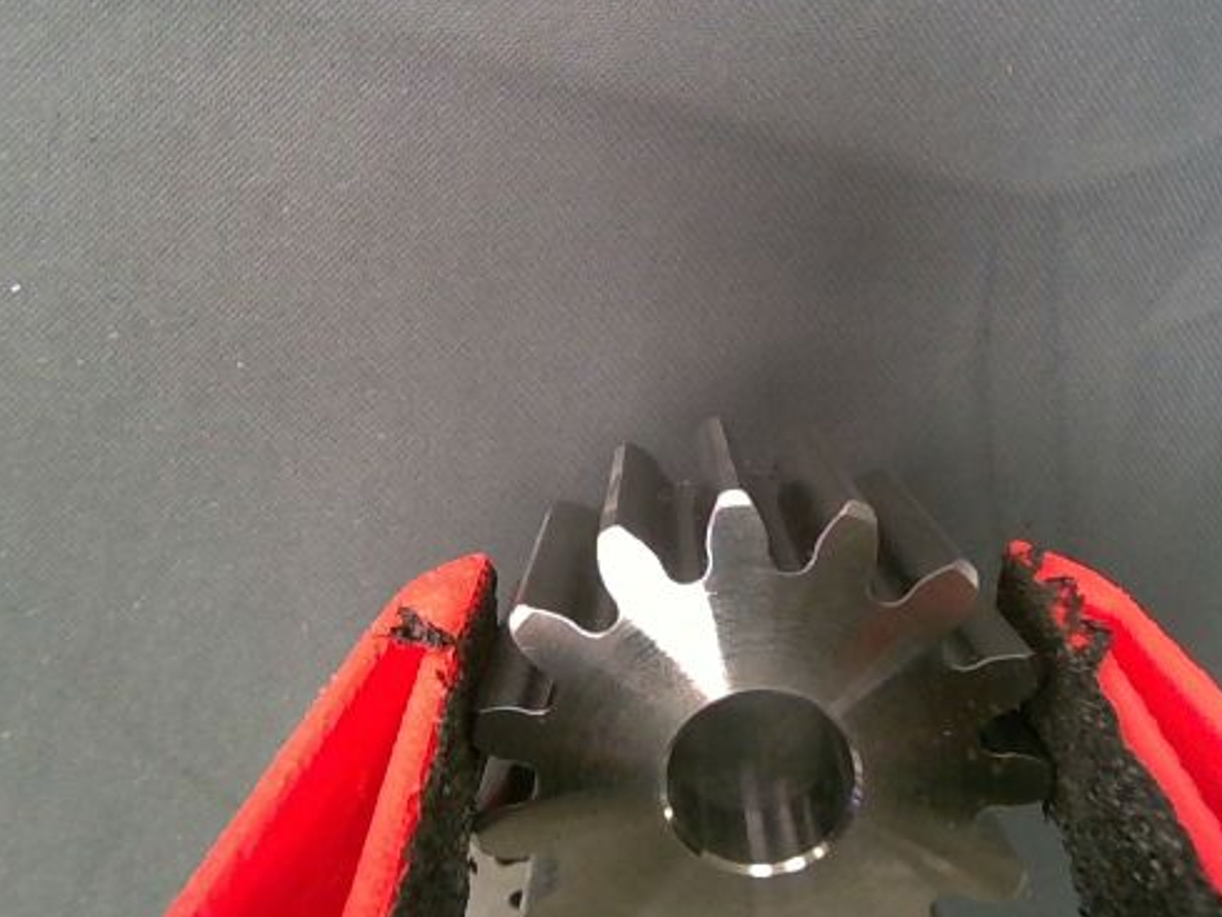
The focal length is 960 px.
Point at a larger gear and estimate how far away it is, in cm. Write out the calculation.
Pixel: (748, 713)
Opposite edges: (491, 680), (1035, 680)
Size in the image = 1035 - 491 = 544 px
Real size ≈ 4.5 cm
Distance from the camera = focal length * real size / size in the image = 960 * 4.5 / 544 = 7.9 cm
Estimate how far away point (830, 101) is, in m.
0.14
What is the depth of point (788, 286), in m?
0.15
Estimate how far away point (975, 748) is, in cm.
7.8
